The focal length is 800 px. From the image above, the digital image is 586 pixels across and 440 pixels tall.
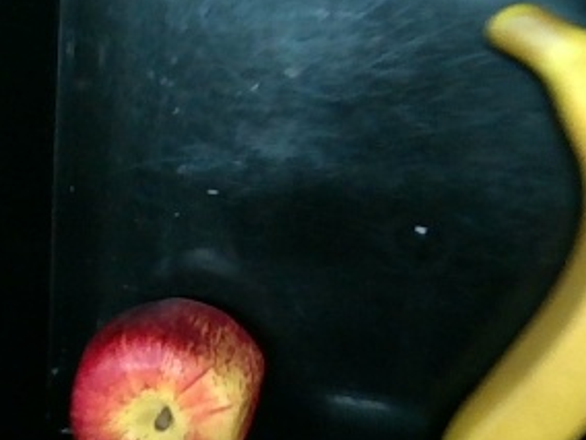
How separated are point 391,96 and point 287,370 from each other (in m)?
0.119

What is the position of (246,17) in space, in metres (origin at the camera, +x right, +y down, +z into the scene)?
(-0.018, -0.074, 0.304)

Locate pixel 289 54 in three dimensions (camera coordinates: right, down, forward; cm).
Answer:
(-0.1, -6.1, 30.6)

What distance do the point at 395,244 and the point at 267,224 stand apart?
0.168 feet

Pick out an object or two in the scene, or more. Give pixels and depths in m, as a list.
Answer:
- red-yellow apple (166,395): 0.272 m

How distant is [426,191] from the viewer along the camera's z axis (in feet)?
1.033

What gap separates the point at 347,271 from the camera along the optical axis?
323mm

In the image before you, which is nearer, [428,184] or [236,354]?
[236,354]

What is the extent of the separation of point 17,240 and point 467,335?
0.595ft

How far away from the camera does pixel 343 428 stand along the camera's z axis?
1.111ft

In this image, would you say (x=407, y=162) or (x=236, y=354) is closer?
(x=236, y=354)

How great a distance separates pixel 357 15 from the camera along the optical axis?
0.990 ft

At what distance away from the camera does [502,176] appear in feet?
1.025

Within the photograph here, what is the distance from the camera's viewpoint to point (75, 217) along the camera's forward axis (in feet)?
1.064

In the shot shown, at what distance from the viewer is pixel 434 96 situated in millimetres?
307

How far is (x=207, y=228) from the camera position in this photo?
12.68 inches

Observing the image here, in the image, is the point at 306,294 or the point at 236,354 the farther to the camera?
the point at 306,294

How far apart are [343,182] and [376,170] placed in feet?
0.044
